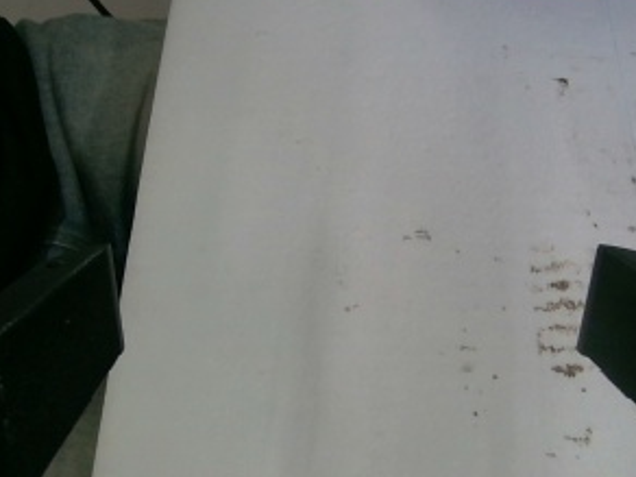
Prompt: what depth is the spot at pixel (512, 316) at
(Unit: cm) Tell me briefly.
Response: The camera is separated from the spot at pixel (512, 316) by 25.9 centimeters.

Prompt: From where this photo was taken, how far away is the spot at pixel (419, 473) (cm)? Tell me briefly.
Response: Relative to the camera, the spot at pixel (419, 473) sits at a depth of 23.3 centimeters.

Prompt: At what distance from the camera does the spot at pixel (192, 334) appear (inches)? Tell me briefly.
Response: The spot at pixel (192, 334) appears at a camera distance of 9.6 inches.

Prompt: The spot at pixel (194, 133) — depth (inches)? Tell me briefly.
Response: From the viewpoint of this photo, the spot at pixel (194, 133) is 11.0 inches away.

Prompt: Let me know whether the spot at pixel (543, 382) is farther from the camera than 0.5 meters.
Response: no

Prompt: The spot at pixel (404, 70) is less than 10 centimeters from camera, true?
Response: no

